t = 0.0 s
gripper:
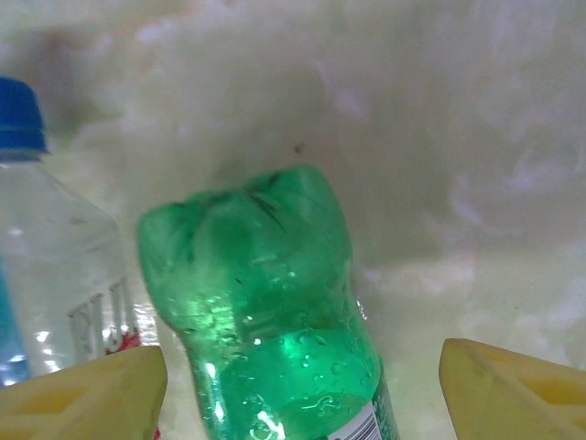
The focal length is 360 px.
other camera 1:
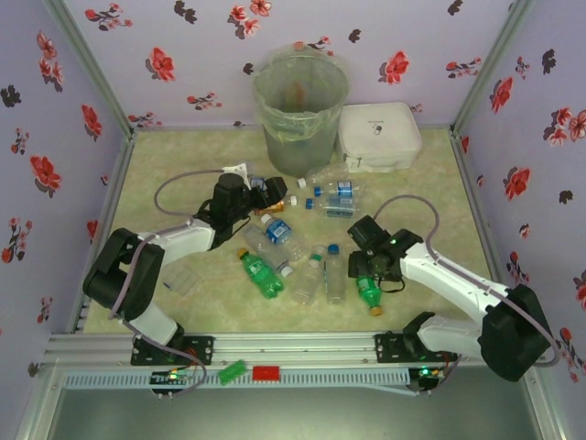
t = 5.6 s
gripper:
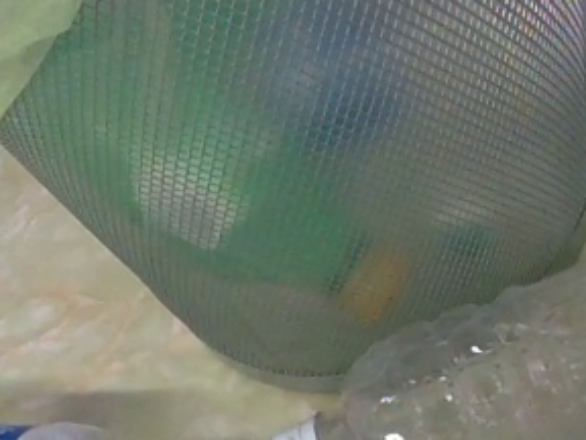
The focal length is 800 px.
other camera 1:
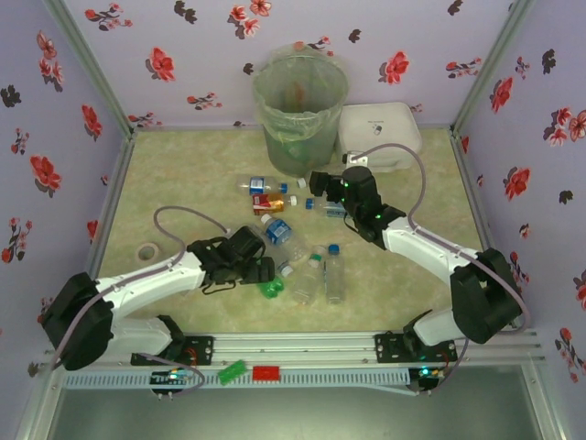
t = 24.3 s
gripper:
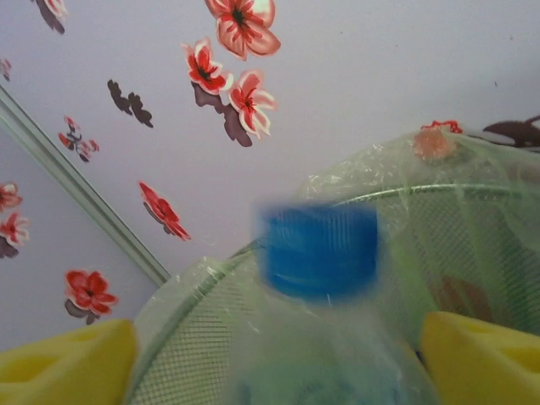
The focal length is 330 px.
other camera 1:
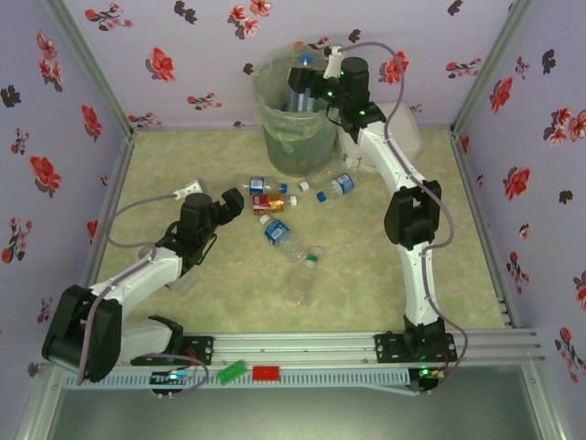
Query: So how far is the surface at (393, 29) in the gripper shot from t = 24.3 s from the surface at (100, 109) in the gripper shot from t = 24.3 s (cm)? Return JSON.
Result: {"result_cm": 37.1}
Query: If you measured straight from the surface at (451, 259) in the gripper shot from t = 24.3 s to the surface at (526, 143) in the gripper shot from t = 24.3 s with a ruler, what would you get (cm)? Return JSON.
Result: {"result_cm": 8.1}
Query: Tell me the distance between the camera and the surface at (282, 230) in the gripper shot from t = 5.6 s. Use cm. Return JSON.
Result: {"result_cm": 24.8}
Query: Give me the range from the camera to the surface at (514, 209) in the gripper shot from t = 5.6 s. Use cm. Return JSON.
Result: {"result_cm": 27.7}
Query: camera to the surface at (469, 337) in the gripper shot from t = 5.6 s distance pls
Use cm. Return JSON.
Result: {"result_cm": 25.8}
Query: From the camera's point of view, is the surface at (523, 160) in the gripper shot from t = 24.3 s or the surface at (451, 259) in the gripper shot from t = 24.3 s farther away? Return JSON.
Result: {"result": "surface at (451, 259) in the gripper shot from t = 24.3 s"}
